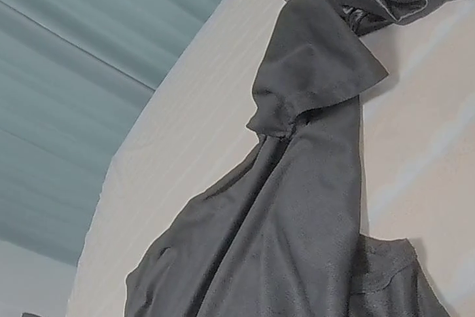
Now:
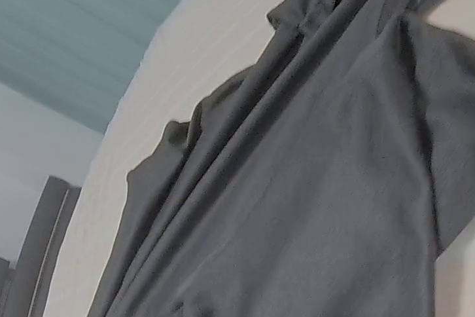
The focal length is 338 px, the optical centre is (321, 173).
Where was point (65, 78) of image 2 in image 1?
[27, 213]
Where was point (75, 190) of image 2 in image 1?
out of view
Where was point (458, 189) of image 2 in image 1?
out of view
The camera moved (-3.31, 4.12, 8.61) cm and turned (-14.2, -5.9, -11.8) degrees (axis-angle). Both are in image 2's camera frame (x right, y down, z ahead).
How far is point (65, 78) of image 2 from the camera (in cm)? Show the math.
Match in image 1: (27, 213)
Lens distortion: too large to triangulate
Depth ≈ 187.6 cm
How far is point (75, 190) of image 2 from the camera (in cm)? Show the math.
Match in image 1: out of view, so can't triangulate
Depth ≈ 204.9 cm
